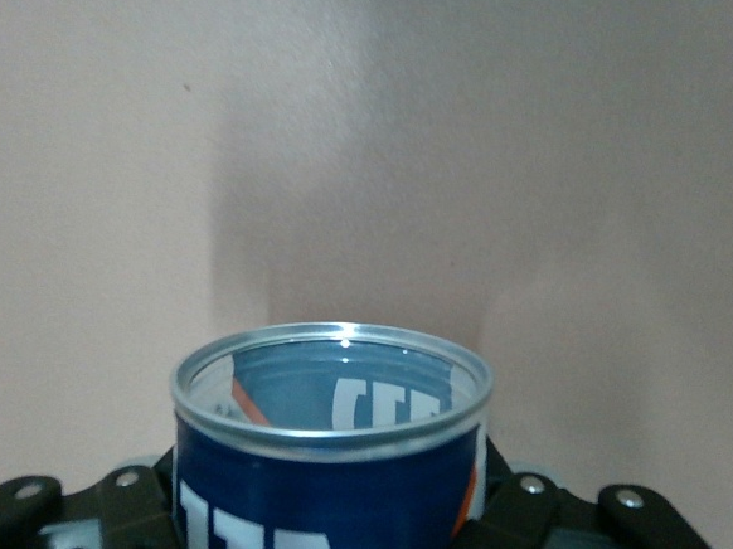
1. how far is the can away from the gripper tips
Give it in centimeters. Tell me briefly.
8.8 cm, roughly.
